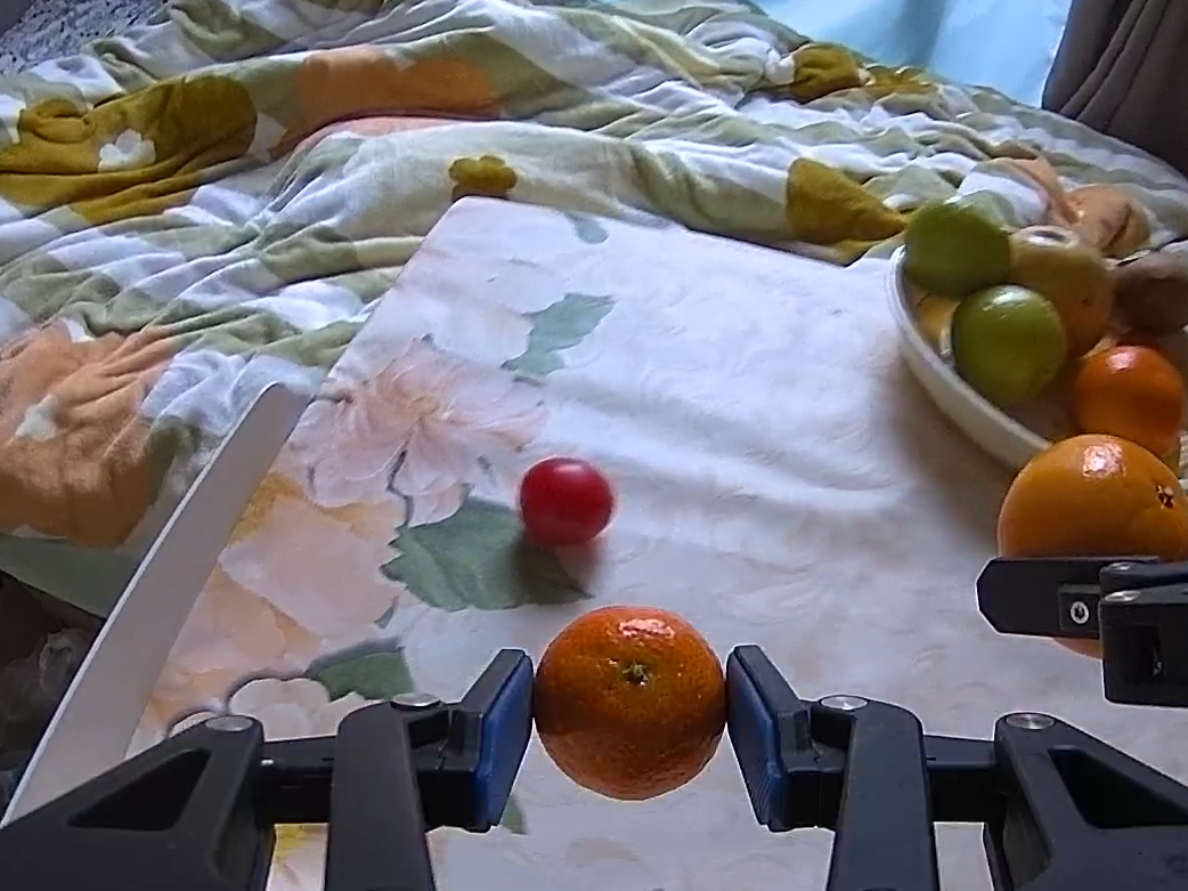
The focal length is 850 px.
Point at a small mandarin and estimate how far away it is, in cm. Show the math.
Position in the image: (631, 701)
Edges: (629, 606), (629, 801)
Apparent span = 801 − 606 = 195 px
True span ≈ 3.3 cm
Distance = focal length × true span / apparent span = 850 × 3.3 / 195 = 14.4 cm
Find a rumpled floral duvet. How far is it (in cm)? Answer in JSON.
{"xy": [232, 193], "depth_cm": 76.6}
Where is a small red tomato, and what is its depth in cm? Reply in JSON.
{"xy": [566, 500], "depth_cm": 27.2}
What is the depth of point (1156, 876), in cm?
5.9
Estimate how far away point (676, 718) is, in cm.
13.2
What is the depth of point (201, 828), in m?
0.070
